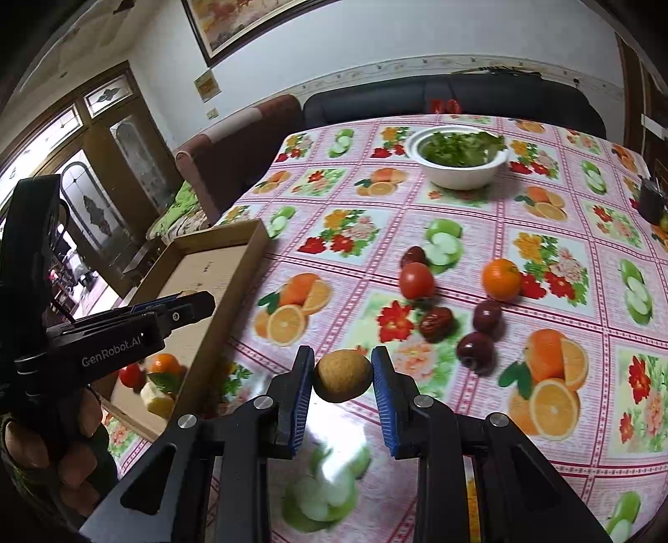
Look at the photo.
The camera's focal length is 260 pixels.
- camera depth of the surface at x=355, y=214: 33.1 cm
- farther of the surface at x=215, y=331 and the surface at x=476, y=335: The surface at x=215, y=331
- distance camera to the surface at x=133, y=244: 229.0 cm
- camera depth of the surface at x=309, y=363: 10.8 cm
- more distant: the surface at x=304, y=209 or the surface at x=459, y=389: The surface at x=304, y=209
- the surface at x=133, y=244–the surface at x=355, y=214 distance: 320.1 cm
- line length the surface at x=304, y=209 to the surface at x=476, y=335: 30.9 cm
- true distance the surface at x=215, y=331 to the surface at x=309, y=363: 16.2 cm
